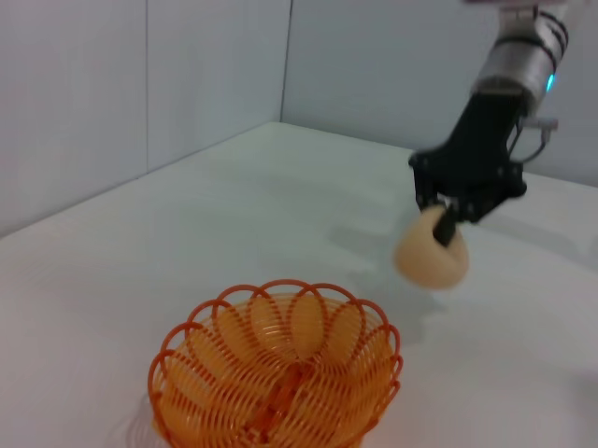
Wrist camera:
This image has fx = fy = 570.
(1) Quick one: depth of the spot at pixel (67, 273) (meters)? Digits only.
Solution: 0.498
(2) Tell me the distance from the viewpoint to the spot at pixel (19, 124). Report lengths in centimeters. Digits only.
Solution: 50.8
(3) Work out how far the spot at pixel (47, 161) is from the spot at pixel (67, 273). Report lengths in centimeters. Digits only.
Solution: 12.3
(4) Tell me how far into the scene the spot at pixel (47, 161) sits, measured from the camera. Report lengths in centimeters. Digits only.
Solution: 55.1
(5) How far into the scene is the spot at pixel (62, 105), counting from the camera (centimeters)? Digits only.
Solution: 54.6
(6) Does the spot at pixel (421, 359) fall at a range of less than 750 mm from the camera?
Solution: yes
